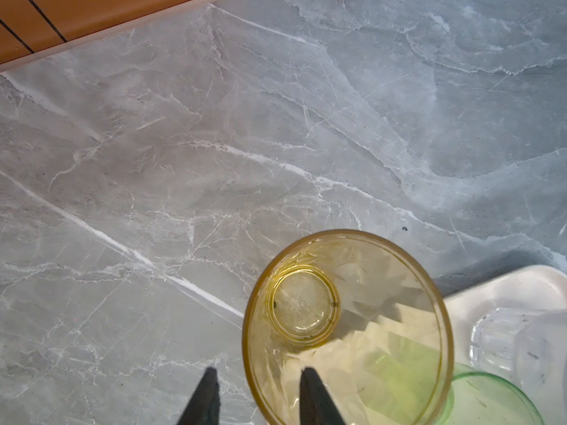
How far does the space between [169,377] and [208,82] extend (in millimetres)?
247

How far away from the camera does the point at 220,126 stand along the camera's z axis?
280 mm

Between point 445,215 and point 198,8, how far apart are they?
0.983ft

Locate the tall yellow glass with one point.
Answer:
[377,322]

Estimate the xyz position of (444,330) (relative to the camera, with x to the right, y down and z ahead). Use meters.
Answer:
(0.063, 0.043, 0.125)

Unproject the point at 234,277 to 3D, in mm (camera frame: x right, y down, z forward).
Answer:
(-43, 52, 258)

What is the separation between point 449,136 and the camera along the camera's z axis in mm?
294

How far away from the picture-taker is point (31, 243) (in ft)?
0.818

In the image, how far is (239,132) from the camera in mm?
280

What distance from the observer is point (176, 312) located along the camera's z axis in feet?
0.819

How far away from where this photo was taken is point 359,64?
0.300 metres

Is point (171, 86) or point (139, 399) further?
point (171, 86)

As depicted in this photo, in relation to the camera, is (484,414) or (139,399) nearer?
(484,414)

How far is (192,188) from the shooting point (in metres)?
0.268

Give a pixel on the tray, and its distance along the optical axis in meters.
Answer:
(518, 289), 0.270 meters

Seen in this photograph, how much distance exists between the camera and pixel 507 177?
291 mm

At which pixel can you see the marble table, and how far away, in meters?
[166, 135], 0.274 meters

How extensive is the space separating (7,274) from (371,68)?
1.226ft

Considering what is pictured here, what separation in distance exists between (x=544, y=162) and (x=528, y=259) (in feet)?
0.283

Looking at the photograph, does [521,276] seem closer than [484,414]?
No
